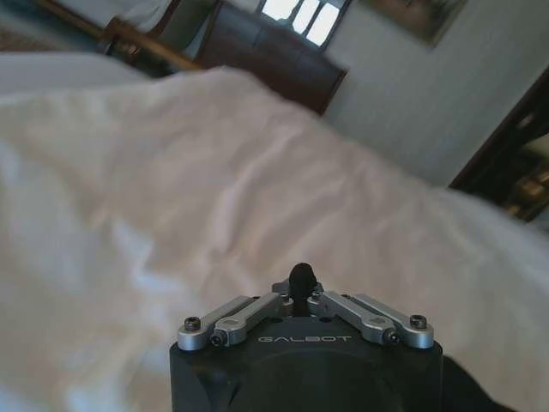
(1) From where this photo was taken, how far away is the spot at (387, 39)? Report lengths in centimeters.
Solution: About 295.9 cm.
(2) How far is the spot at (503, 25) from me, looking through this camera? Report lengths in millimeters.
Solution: About 2848 mm.
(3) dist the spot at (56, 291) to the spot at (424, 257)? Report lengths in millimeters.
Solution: About 583 mm.
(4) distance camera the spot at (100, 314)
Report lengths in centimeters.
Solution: About 23.1 cm.
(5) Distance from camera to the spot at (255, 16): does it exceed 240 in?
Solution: No.
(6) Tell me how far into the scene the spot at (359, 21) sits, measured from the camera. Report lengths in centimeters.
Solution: About 291.6 cm.
